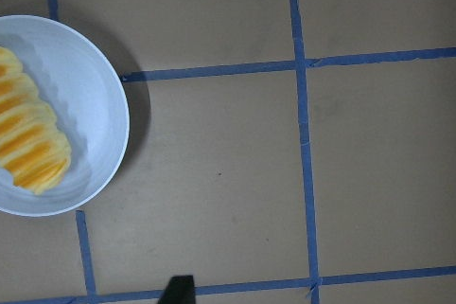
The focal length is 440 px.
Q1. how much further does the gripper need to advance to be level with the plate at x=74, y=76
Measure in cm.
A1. 29 cm

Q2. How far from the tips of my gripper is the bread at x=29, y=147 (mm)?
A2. 369 mm

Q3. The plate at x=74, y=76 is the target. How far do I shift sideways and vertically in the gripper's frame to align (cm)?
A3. left 24 cm / up 8 cm

